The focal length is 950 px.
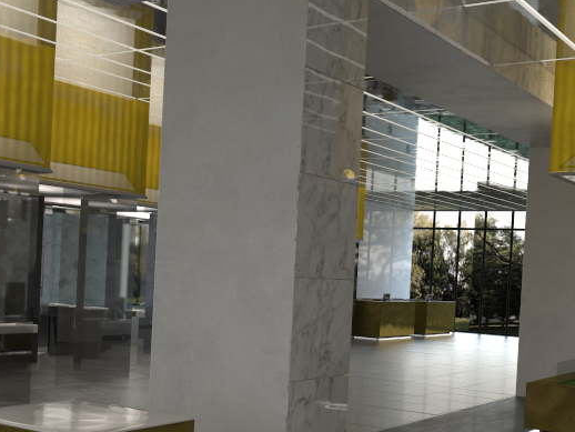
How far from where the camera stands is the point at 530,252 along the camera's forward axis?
22201 millimetres

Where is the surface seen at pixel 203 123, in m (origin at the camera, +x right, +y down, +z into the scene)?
(-0.86, -0.94, 9.85)

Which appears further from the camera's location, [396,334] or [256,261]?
[396,334]

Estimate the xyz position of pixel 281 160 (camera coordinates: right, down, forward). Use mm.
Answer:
(-79, -529, 9415)

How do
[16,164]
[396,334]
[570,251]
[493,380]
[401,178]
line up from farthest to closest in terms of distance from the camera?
[396,334] > [401,178] > [493,380] > [570,251] > [16,164]

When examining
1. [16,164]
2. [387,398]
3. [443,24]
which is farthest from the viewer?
[387,398]

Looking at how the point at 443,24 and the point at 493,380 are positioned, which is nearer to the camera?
the point at 443,24

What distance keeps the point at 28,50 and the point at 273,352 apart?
7779 mm

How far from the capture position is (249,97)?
31.6 ft

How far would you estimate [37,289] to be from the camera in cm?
2149

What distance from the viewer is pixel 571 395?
16.1 meters

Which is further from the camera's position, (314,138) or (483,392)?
(483,392)

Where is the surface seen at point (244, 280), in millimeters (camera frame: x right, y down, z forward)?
(-426, 634, 9492)

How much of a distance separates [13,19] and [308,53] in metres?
5.91

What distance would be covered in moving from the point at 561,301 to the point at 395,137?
5.70 metres

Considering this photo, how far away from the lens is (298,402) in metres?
9.37

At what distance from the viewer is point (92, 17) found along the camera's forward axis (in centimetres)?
1343

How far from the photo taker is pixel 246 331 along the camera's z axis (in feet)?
31.0

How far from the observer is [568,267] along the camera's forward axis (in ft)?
71.6

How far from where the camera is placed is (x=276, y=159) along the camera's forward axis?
944cm

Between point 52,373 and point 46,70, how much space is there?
24.2ft

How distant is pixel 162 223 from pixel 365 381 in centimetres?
1365

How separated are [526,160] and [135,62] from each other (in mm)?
15563
